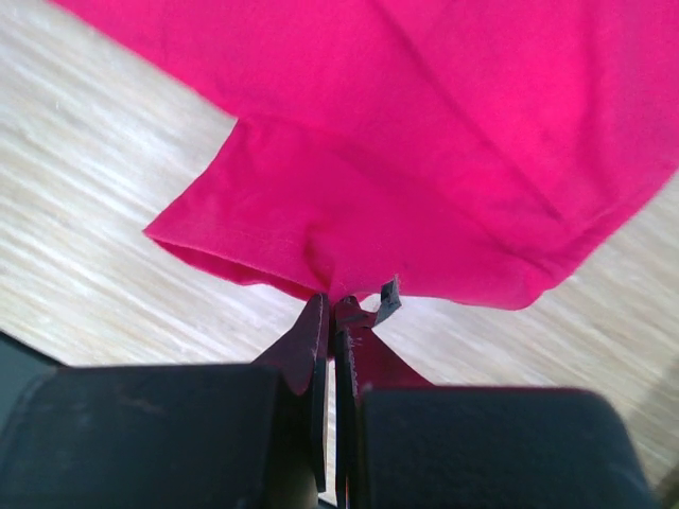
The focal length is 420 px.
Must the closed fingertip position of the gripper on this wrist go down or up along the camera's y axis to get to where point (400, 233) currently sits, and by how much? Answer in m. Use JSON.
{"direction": "up", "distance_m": 0.031}

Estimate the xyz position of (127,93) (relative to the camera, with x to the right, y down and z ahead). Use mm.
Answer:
(-129, -97, 249)

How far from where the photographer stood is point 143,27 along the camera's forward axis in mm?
238

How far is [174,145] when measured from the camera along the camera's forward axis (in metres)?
0.26

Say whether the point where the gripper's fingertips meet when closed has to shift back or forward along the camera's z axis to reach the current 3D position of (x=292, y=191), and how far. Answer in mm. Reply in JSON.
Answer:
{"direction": "forward", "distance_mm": 105}

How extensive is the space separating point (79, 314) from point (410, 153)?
0.807ft

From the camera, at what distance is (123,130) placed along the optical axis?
0.25m

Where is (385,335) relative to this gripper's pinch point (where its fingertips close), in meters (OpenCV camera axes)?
(0.034, 0.038, 0.138)

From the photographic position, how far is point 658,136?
250mm

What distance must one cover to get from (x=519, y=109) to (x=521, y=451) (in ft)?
0.84

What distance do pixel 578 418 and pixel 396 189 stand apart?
23.5cm

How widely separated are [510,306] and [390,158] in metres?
0.13

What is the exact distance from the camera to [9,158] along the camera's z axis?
0.26 metres

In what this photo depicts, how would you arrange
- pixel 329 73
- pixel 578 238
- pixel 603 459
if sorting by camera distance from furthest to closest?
pixel 578 238 > pixel 329 73 > pixel 603 459

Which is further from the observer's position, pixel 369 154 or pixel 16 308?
pixel 16 308

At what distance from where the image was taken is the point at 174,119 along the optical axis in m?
0.25

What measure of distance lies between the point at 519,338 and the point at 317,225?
6.41 inches

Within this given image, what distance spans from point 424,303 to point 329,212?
0.09m

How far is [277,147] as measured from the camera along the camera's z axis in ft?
0.84

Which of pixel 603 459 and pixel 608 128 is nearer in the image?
pixel 603 459

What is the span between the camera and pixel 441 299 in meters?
0.28

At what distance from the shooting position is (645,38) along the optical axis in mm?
234

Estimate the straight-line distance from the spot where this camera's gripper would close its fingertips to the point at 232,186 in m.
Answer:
0.13

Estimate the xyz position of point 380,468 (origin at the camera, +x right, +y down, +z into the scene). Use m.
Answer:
(0.003, 0.016, 0.031)

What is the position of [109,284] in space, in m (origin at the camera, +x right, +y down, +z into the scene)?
(-0.155, 0.021, 0.277)

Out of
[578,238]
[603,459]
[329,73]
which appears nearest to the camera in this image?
[603,459]

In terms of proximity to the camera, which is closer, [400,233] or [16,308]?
[400,233]
